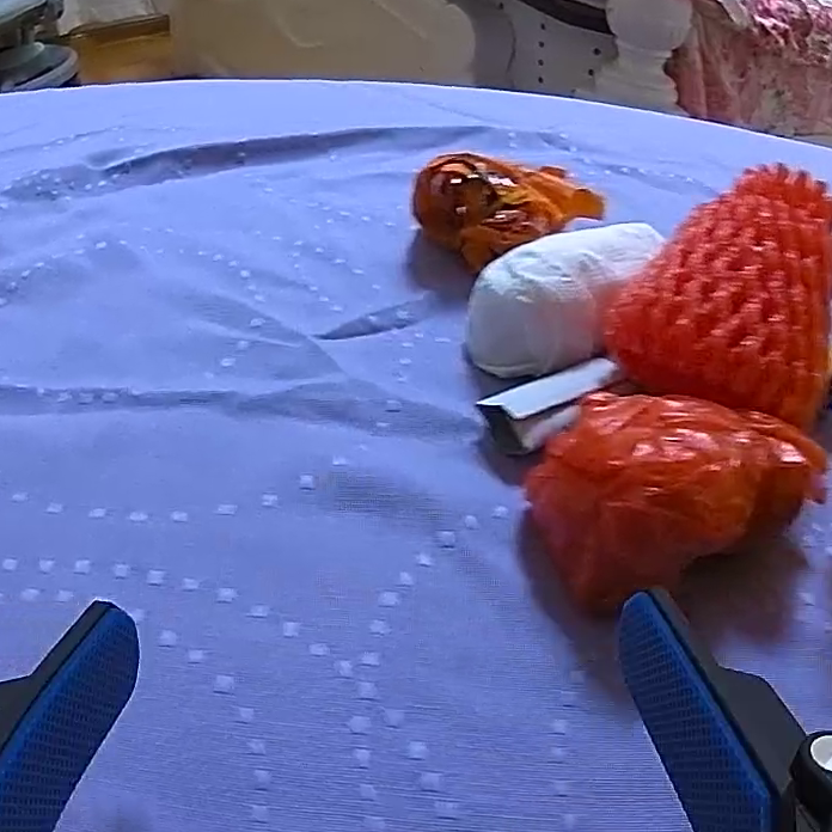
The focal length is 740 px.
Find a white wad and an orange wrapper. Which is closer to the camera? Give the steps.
White wad: at (543, 313), depth ≈ 19.8 cm
Orange wrapper: at (491, 193), depth ≈ 23.5 cm
Compare the depths: 19.8 < 23.5
Closer: white wad
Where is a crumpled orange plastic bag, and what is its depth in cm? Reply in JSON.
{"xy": [664, 496], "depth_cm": 14.3}
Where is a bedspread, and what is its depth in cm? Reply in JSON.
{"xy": [10, 387], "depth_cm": 20.5}
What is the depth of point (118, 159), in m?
0.315
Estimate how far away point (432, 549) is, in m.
0.172
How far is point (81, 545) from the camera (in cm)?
16.7
